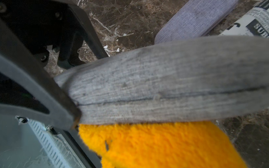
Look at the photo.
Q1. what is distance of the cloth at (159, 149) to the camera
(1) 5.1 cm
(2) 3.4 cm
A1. 1

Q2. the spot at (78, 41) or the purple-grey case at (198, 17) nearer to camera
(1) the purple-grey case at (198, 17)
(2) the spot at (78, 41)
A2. 2

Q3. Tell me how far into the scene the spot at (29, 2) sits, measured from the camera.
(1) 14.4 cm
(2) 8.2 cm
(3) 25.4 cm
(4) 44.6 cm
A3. 2

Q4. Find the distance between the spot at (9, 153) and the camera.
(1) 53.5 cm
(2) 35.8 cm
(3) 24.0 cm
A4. 2

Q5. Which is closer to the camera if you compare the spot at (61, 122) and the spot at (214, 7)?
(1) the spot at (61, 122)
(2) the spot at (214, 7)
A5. 1

